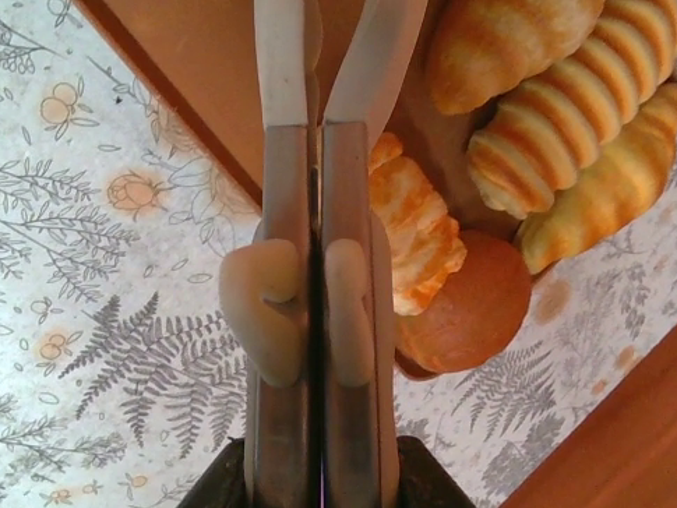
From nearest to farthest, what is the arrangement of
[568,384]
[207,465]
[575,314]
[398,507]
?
[398,507] → [207,465] → [575,314] → [568,384]

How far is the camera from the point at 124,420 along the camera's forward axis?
0.908 feet

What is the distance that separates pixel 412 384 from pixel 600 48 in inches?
9.38

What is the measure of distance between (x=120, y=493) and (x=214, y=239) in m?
0.160

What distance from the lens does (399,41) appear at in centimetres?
11.2

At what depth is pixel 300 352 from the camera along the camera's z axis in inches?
3.33

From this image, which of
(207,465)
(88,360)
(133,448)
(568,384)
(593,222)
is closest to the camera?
(88,360)

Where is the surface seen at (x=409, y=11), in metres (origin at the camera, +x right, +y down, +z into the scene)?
(0.014, -0.049, 0.113)

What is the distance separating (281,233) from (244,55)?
16.1cm

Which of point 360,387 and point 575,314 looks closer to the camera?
point 360,387

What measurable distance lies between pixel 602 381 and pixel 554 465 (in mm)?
107

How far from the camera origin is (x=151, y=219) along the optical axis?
0.241 meters

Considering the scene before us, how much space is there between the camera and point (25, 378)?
23.9 centimetres

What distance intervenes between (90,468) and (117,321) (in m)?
0.091

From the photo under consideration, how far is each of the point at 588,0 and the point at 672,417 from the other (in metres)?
0.492

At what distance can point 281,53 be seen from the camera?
0.356 ft

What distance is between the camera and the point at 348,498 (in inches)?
3.06

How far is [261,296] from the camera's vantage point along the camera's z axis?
0.275 feet

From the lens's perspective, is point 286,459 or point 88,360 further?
point 88,360

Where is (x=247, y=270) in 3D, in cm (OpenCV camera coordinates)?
(-1.4, 0.3, 8.3)

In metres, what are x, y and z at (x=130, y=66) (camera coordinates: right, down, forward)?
(-0.078, -0.070, 0.202)

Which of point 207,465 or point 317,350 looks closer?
point 317,350

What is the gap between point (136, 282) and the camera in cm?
24.9
